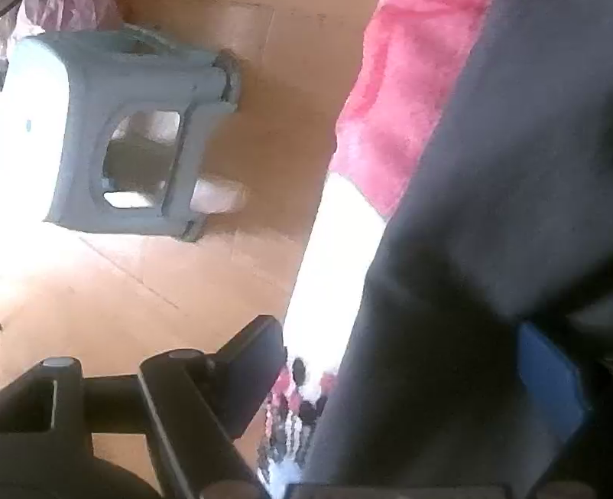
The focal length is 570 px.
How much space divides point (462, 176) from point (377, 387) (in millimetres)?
62

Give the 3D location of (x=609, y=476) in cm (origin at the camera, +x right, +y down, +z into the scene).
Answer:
(3.6, 2.8, 5.9)

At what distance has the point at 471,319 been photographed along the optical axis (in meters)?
0.144

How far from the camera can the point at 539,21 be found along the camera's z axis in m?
0.125

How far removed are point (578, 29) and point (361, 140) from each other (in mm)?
85

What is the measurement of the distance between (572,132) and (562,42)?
2.3 cm

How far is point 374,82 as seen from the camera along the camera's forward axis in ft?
0.617

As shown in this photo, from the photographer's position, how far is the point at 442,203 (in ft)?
0.462

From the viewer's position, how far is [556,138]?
4.84 inches

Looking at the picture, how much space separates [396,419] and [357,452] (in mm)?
16

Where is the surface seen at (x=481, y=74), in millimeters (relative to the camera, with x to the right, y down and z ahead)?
(43, -44, 135)

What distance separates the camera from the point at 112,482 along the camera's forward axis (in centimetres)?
6.4

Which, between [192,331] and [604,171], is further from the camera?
[192,331]

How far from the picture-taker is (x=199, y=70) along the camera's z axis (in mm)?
865

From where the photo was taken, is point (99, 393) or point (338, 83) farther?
point (338, 83)

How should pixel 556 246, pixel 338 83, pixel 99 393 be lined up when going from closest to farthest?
1. pixel 99 393
2. pixel 556 246
3. pixel 338 83

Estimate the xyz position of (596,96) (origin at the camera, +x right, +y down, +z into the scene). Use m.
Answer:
(0.066, -0.035, 0.116)

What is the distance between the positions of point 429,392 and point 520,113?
7.8cm

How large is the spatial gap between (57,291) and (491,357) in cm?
132.2

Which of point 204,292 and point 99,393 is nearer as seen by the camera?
point 99,393

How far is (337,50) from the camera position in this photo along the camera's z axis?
765 millimetres

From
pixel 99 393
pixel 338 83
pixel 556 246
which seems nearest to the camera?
pixel 99 393

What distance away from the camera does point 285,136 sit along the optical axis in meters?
0.834
